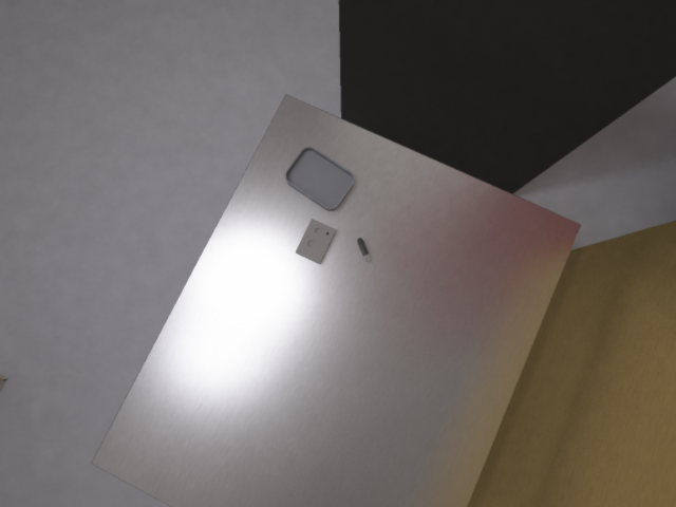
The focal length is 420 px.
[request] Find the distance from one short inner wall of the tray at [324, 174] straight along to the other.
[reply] Around 11.4 centimeters.
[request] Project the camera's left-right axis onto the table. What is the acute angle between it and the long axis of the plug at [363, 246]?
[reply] Around 68 deg.
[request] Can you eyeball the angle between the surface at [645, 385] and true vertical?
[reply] Around 0 deg.
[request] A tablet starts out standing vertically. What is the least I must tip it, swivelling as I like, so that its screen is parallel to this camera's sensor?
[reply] Around 82 deg.
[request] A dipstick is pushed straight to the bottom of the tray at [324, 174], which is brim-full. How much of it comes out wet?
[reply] Around 1.5 centimeters.
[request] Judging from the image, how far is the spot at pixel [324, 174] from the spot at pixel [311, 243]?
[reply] Around 13.7 centimeters.
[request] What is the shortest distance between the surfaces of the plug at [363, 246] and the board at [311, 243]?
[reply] Around 4.3 centimeters.
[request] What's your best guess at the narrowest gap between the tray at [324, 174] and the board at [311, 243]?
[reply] Around 2.8 centimeters.
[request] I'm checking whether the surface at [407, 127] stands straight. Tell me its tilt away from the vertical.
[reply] Around 0 deg.
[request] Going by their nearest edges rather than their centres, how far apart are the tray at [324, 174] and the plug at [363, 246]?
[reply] Around 7.0 centimeters.
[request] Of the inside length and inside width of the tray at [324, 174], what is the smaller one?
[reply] Around 7.9 centimeters.
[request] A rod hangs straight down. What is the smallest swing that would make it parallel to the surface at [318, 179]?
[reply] Around 90 deg.
